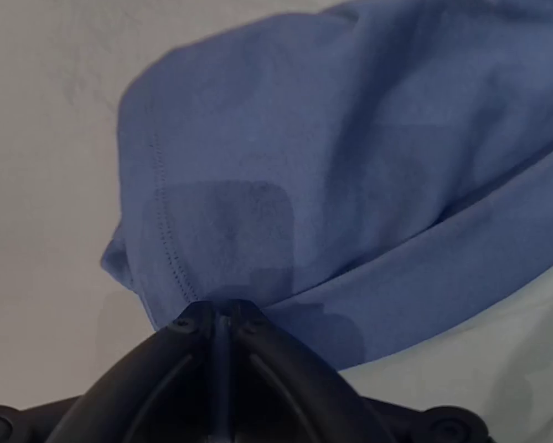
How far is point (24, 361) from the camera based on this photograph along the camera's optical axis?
0.125m

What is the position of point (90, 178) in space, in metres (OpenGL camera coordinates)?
(-0.094, 0.020, -0.140)

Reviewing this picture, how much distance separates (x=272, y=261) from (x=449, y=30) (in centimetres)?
14.6

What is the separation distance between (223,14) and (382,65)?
9.8 centimetres

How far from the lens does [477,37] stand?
0.130 meters

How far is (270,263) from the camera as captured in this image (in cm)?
11.7

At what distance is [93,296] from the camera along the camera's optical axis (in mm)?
131

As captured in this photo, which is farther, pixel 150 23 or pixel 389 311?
pixel 150 23

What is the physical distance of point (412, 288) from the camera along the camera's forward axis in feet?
0.394

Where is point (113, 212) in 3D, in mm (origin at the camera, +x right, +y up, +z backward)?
(-77, 2, -137)

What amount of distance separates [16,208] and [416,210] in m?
0.207

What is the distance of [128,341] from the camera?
0.127m

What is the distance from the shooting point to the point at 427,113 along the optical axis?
0.416 ft

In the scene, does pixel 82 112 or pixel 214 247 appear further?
pixel 82 112

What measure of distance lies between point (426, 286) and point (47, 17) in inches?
12.09

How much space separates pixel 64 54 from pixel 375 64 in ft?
0.638

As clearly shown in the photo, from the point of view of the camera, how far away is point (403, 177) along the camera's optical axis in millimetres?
123

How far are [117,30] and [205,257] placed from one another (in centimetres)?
15.9

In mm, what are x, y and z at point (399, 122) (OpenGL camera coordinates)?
(55, 41, -127)

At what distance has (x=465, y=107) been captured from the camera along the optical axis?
0.126m

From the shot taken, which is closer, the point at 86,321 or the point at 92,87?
the point at 86,321
